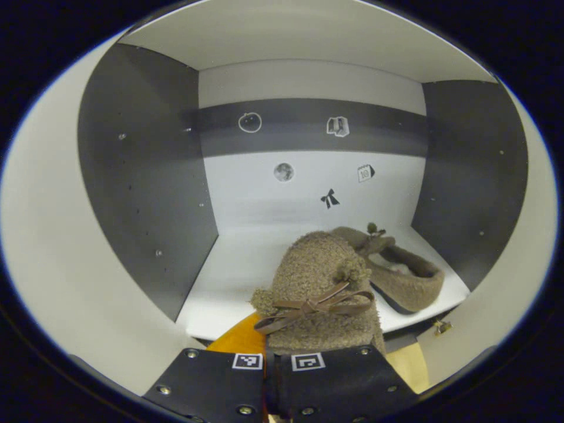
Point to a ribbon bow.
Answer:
(312, 308)

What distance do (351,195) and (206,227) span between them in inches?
11.52

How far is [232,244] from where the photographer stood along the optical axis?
0.355 meters

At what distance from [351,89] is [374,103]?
0.172 ft

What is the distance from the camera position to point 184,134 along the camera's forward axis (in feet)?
0.758

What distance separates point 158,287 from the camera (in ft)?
0.516

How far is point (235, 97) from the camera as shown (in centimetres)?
26.3

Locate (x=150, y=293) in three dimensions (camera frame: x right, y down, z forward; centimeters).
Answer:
(-13.4, 9.6, 14.1)

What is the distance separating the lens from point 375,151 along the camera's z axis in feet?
1.012

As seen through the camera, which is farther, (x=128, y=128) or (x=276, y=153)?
(x=276, y=153)

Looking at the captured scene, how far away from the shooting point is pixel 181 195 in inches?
9.38

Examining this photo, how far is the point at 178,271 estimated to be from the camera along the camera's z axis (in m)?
0.212

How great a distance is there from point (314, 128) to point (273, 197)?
0.167 meters

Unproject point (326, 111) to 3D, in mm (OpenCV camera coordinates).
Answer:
(79, -196, 275)

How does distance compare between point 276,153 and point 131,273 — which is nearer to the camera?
point 131,273

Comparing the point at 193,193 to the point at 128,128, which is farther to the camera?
the point at 193,193

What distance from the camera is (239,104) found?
267mm

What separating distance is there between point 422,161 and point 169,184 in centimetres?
46.6
